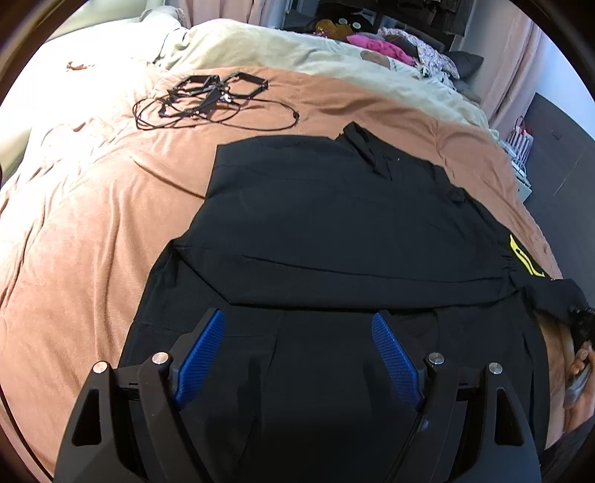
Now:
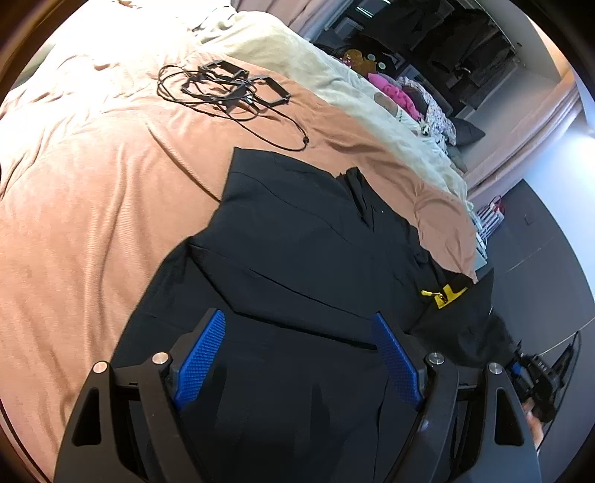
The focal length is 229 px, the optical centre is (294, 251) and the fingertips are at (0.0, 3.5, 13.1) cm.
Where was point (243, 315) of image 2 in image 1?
[240, 305]
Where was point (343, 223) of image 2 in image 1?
[350, 181]
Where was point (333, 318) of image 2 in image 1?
[350, 287]
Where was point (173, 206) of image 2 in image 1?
[164, 218]
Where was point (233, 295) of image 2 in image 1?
[225, 286]
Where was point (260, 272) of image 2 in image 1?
[254, 255]
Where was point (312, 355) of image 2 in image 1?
[329, 335]
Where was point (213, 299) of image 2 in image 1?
[207, 295]
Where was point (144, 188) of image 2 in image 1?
[136, 212]
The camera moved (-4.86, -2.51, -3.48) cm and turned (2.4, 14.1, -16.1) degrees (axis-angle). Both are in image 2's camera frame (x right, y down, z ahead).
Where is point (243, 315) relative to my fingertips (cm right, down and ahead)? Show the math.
Match in image 1: (240, 305)
Lens distortion: small
Corrected for the turn = (240, 305) rotated by (-2.4, -14.1, 16.1) degrees = (159, 294)
Parallax in x = 159 − 243 = -84 px
Pixels from centre = 159 − 294 = -135 px
Depth = (focal length × move right − pixels from centre × move ahead) / parallax = (229 × (-4.86) − (-135) × (-3.48)) / (-84) = (-1112.94 − 469.8) / (-84) = -1582.74 / (-84) = 18.8 cm
Right of the camera ≈ -4.4 cm
Down from the camera ≈ 5.5 cm
From the fingertips = (right, down, depth) − fingertips = (-4.4, 5.5, 18.8) − (0.0, 3.5, 13.1) = (-4.4, 2.0, 5.7) cm
Between the fingers? no
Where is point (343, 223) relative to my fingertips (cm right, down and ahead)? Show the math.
Match in image 1: (350, 181)
Lens distortion: too large to triangulate
Estimated depth ≈ 33.1 cm
Right of the camera ≈ 7.2 cm
Down from the camera ≈ -4.2 cm
From the fingertips = (right, down, depth) − fingertips = (7.2, -4.2, 33.1) − (0.0, 3.5, 13.1) = (7.2, -7.7, 20.0) cm
Between the fingers? no
